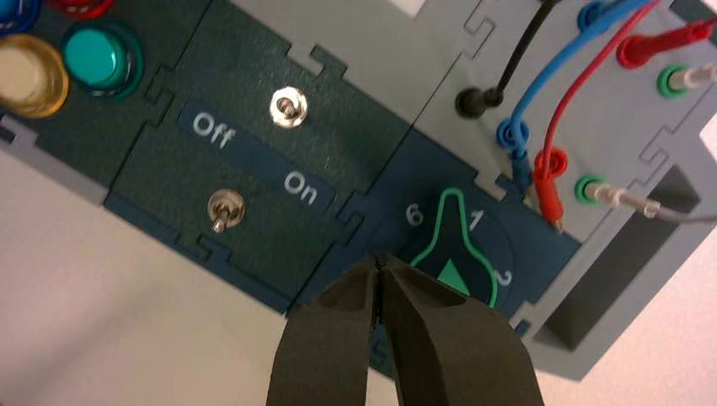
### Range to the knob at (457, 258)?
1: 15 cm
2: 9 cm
1: 15 cm

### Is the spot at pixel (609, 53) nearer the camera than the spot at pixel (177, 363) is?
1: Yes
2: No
1: Yes

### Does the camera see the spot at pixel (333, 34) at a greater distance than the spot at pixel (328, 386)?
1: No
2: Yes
2: Yes

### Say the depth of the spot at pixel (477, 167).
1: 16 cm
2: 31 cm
1: 16 cm

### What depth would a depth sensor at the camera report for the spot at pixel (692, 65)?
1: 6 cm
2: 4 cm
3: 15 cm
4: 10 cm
3: 15 cm

